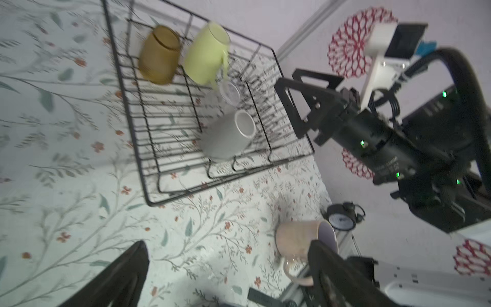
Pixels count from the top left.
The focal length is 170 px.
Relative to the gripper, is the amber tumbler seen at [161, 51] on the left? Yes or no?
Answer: yes
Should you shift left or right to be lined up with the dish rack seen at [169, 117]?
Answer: left
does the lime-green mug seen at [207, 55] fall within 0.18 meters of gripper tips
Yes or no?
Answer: no
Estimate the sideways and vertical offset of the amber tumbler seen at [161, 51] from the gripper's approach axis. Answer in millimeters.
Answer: left by 122, up by 99
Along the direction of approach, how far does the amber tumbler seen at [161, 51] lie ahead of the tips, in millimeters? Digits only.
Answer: 269
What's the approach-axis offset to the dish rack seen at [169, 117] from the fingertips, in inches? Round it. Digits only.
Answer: 11
